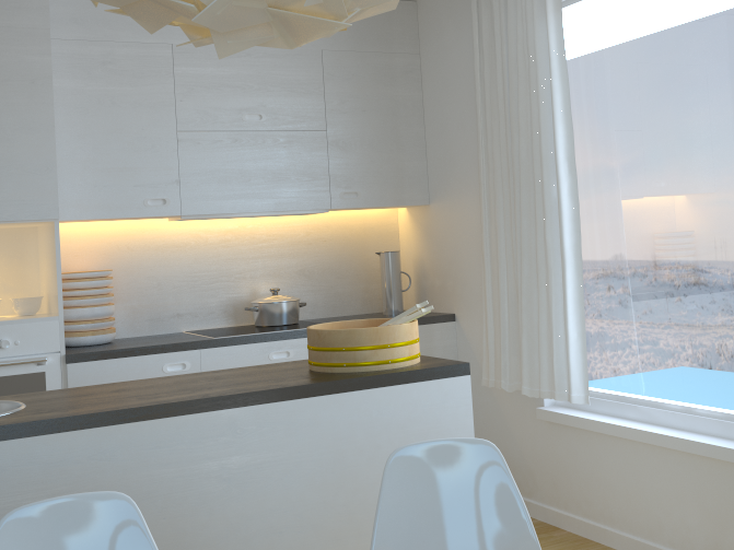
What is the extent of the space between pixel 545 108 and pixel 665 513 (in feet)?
5.79

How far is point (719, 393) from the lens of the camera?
3679 millimetres

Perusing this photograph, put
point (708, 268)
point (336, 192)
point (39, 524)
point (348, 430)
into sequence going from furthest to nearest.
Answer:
point (336, 192) > point (708, 268) > point (348, 430) > point (39, 524)

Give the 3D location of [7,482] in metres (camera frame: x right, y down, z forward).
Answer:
(-0.92, 0.53, 2.55)

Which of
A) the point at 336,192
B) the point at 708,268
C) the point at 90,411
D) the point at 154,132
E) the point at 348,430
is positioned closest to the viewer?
the point at 90,411

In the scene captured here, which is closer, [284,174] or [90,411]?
[90,411]

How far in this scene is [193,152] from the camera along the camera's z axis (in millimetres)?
4800

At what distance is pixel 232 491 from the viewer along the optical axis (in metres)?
2.81

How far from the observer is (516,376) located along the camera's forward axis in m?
4.57

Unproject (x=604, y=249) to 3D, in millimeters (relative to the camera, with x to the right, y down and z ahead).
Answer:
(1041, -110, 4212)

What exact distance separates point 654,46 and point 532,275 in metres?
1.15

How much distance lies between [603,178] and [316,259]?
74.9 inches

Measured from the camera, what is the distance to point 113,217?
15.2 feet

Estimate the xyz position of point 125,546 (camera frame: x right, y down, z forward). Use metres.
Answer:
(-0.47, 0.53, 1.97)

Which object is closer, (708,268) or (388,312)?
(708,268)

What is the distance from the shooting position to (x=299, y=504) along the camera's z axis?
2.90m

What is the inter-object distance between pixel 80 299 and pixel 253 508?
219 centimetres

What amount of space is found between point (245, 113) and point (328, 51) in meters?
0.59

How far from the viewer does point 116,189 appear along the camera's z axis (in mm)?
4641

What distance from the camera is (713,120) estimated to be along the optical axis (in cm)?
358

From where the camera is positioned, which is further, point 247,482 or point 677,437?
point 677,437

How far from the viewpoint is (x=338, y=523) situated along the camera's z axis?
296 centimetres

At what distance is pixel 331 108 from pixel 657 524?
2.61m
